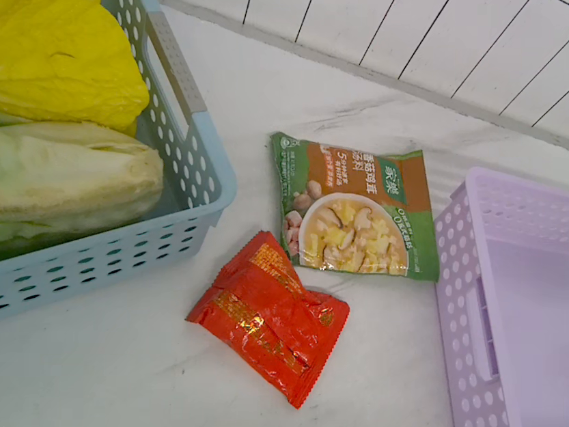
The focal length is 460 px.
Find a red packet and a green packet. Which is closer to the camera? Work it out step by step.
Red packet: pixel (270, 319), depth ≈ 32.3 cm
Green packet: pixel (356, 213), depth ≈ 40.6 cm
Depths: 32.3 < 40.6
Answer: red packet
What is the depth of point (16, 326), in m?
0.278
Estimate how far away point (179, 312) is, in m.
0.320
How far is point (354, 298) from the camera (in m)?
0.385
